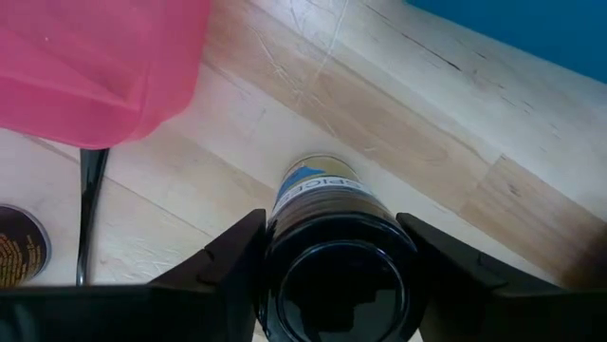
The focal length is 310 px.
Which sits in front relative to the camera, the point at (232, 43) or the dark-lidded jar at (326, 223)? the dark-lidded jar at (326, 223)
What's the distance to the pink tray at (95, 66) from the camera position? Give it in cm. about 16.4 centimetres
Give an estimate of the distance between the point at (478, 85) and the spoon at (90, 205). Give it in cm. about 23.0 centimetres
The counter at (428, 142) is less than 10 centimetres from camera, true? no
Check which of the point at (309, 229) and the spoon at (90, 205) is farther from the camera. the spoon at (90, 205)
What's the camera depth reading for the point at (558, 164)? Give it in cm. about 17.9 centimetres
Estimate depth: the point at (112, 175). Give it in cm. about 17.6 centimetres
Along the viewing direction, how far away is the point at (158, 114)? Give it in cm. about 17.0 centimetres
